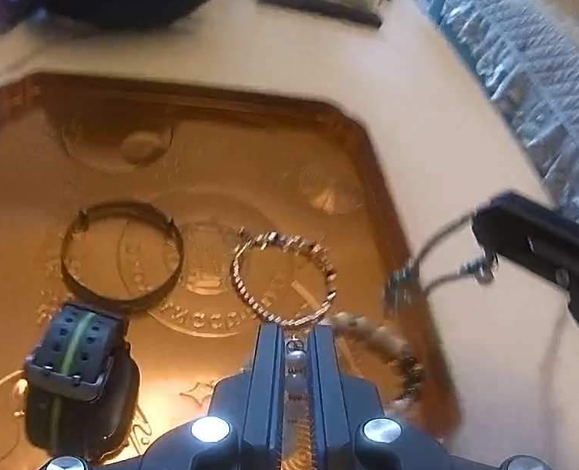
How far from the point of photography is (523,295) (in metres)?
0.30

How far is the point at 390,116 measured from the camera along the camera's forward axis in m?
0.38

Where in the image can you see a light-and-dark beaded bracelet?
[383,346]

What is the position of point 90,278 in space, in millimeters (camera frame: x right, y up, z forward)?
(-95, -22, 209)

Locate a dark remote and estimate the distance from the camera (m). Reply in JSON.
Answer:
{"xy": [318, 4], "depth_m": 0.470}

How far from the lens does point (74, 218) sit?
226 millimetres

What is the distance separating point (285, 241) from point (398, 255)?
0.219 feet

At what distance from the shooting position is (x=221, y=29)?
1.287 ft

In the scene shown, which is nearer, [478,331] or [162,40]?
[478,331]

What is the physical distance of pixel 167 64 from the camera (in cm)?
33.5

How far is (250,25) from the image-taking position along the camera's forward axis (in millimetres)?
414

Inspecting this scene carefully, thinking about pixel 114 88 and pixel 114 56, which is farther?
pixel 114 56

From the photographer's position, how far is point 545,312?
11.50 inches

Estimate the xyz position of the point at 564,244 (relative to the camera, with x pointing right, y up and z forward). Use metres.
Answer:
(0.087, -0.004, 0.132)

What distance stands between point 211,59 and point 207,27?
56 millimetres

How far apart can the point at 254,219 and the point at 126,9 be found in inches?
7.92

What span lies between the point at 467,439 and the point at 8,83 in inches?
13.34

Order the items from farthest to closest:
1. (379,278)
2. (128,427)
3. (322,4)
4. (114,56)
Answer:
(322,4) → (114,56) → (379,278) → (128,427)

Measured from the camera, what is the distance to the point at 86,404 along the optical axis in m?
0.12
